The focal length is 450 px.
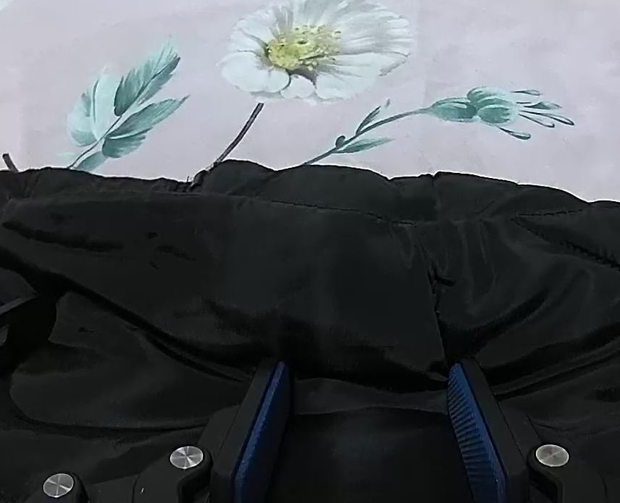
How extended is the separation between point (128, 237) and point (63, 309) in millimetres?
38

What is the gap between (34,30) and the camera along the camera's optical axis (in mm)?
310

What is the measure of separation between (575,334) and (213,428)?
0.10 metres

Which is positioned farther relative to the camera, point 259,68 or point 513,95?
point 259,68

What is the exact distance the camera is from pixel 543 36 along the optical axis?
0.634 feet

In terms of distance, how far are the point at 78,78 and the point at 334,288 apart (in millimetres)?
255

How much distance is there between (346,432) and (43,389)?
0.330 ft

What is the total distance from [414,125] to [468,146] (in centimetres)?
2.6

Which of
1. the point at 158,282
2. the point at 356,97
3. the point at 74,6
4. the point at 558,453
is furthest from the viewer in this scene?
the point at 74,6

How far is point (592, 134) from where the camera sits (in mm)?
163

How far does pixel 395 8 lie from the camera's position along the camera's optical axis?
22.3 centimetres

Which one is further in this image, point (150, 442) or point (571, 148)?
point (571, 148)

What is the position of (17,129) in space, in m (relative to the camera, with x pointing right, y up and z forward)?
(-0.208, 0.084, 0.254)

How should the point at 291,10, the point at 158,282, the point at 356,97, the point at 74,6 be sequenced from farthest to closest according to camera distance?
the point at 74,6
the point at 291,10
the point at 356,97
the point at 158,282

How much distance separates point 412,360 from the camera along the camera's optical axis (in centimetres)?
11.1

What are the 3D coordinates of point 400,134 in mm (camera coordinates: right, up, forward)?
(38, 50, 184)

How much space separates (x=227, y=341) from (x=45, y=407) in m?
0.07

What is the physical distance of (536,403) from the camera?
0.10 metres

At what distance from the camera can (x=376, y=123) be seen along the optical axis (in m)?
0.19

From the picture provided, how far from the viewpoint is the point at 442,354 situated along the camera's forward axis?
0.11 meters

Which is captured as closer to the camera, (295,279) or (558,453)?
(558,453)

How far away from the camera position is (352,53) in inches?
8.33

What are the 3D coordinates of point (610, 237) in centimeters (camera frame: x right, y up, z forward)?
(9.2, 0.5, 11.4)
